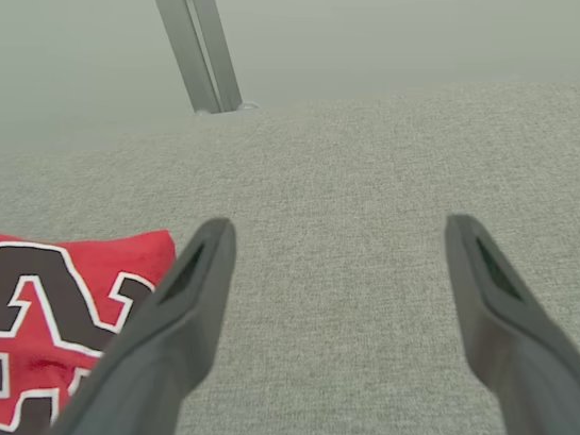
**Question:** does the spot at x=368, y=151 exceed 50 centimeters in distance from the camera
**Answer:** no

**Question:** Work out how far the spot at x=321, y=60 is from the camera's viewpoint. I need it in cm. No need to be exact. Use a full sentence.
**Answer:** The depth of the spot at x=321, y=60 is 74 centimeters.

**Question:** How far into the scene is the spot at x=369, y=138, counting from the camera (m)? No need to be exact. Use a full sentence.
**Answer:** The z-distance from the camera to the spot at x=369, y=138 is 0.36 meters.

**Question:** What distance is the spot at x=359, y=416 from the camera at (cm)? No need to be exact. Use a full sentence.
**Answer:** Relative to the camera, the spot at x=359, y=416 sits at a depth of 20 centimeters.

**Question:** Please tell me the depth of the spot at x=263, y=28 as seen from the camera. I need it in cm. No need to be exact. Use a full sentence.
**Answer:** Along the camera's viewing axis, the spot at x=263, y=28 is 72 centimeters out.

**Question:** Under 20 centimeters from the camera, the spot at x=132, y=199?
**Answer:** no

